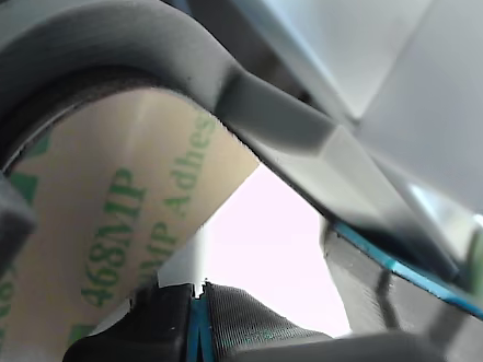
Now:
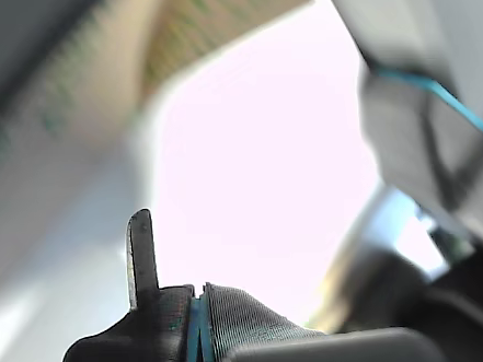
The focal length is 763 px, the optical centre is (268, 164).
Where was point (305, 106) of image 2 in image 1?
[257, 272]
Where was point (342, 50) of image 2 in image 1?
[294, 213]
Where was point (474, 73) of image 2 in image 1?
[474, 150]
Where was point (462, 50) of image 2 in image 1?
[462, 125]
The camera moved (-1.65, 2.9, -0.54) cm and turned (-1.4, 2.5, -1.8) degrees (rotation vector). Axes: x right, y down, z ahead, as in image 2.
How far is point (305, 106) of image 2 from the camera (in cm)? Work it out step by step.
In image 1: (257, 272)
Lens distortion: small
With the camera's turn undone = (257, 272) rotated by (1.4, -2.5, 1.8) degrees = (221, 252)
Shift in y = 252 - 106 = 146 px
Pixels from centre = 252 - 164 = 88 px
Depth = (focal length * move down - pixels from centre * move ahead) / shift = (763 * 2.9 - 88 * (-0.54)) / 146 = (2212.7 - (-47.52)) / 146 = 2260.22 / 146 = 15.5 cm
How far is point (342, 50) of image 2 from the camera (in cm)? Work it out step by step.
In image 1: (294, 213)
Lens distortion: small
With the camera's turn undone = (294, 213) rotated by (1.4, -2.5, 1.8) degrees = (259, 195)
Shift in y = 195 - 50 = 145 px
Pixels from centre = 195 - 164 = 31 px
Depth = (focal length * move down - pixels from centre * move ahead) / shift = (763 * 2.9 - 31 * (-0.54)) / 145 = (2212.7 - (-16.74)) / 145 = 2229.44 / 145 = 15.4 cm
